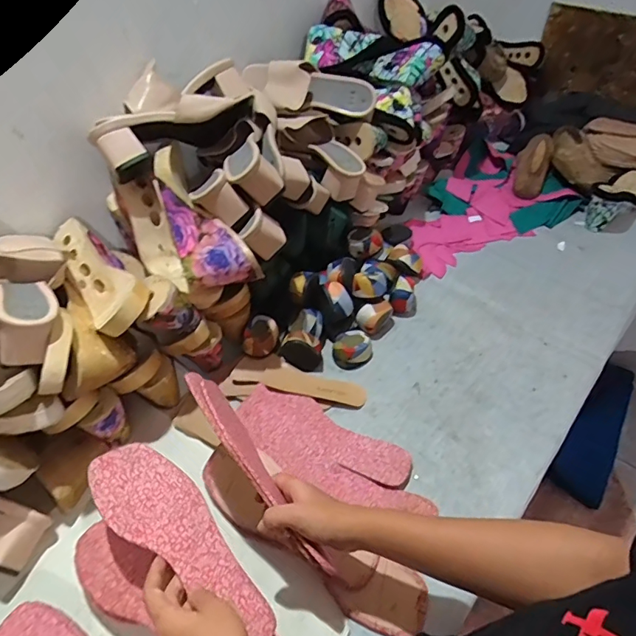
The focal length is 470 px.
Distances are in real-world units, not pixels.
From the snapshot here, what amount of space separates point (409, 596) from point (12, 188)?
0.69 meters

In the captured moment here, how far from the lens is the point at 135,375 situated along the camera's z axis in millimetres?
586

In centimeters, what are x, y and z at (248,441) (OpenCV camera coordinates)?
(-8.0, 14.1, 54.2)

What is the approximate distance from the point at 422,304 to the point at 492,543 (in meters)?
0.48

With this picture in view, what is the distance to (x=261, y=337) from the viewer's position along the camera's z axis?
28.32 inches

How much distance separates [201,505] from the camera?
490 millimetres

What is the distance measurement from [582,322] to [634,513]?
0.81 meters

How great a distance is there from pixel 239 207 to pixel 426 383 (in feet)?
1.23

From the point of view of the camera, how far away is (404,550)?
0.42 metres

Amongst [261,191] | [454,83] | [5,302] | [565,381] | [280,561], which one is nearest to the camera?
[5,302]

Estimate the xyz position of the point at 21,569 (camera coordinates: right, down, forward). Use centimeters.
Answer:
(-33.3, 28.3, 53.4)

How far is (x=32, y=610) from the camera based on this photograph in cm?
48.8

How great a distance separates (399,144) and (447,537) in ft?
2.08

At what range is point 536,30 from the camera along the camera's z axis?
41.81 inches

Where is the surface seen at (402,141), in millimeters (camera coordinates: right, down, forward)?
(145, -303, 815)

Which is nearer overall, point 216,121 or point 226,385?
point 216,121

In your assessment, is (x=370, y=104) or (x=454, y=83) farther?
(x=454, y=83)

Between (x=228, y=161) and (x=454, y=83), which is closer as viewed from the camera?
(x=228, y=161)

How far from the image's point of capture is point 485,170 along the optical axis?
1039 millimetres

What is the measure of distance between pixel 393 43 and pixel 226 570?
33.44 inches

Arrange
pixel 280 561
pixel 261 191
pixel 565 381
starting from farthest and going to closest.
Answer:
1. pixel 565 381
2. pixel 261 191
3. pixel 280 561

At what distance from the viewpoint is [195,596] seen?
0.42m

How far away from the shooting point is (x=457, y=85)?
0.96 metres
